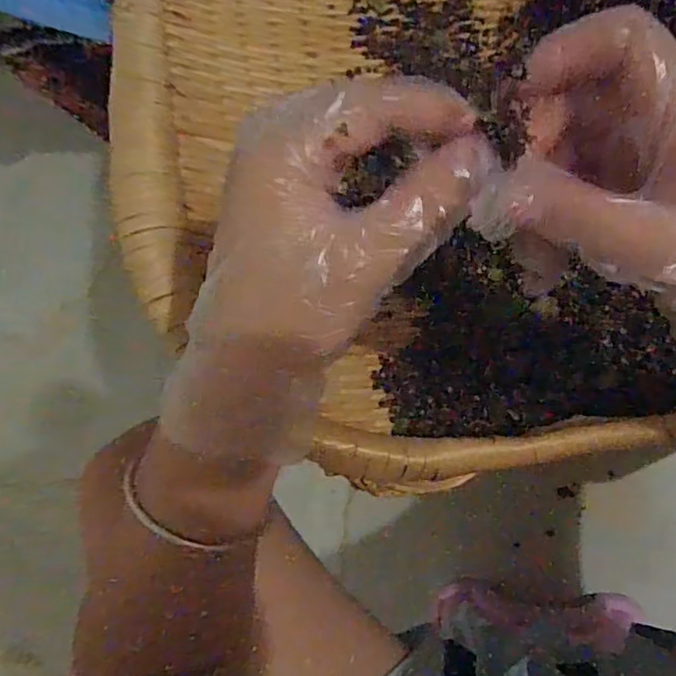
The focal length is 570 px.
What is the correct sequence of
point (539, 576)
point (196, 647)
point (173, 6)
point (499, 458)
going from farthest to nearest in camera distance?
point (539, 576) > point (173, 6) > point (196, 647) > point (499, 458)

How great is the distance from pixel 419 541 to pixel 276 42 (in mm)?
671

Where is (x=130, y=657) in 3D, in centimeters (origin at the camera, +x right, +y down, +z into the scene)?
(-10.0, 16.4, 32.1)

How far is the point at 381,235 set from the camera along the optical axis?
183 mm

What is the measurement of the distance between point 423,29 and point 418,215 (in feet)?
1.173

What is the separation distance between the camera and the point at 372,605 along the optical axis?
0.827 metres

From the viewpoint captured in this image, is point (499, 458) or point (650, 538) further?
point (650, 538)

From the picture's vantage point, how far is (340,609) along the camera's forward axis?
50.9cm

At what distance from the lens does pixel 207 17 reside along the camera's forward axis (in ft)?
1.492

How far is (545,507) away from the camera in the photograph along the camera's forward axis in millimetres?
783

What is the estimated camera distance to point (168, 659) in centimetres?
33.2

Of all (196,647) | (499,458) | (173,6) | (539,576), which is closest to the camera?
(499,458)

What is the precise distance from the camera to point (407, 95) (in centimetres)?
18.3

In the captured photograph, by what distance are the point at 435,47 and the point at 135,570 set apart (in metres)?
0.425

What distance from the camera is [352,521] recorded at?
2.818 feet

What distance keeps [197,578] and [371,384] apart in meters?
0.154

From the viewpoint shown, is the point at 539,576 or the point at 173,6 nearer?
the point at 173,6

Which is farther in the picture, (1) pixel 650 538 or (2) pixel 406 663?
(1) pixel 650 538

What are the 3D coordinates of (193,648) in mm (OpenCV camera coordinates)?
(-74, 173, 341)

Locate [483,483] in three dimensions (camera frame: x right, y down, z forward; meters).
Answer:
(0.224, 0.219, 0.827)

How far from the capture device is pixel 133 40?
0.413 meters

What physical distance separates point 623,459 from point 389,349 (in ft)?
1.763

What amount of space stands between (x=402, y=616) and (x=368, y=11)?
0.748 m
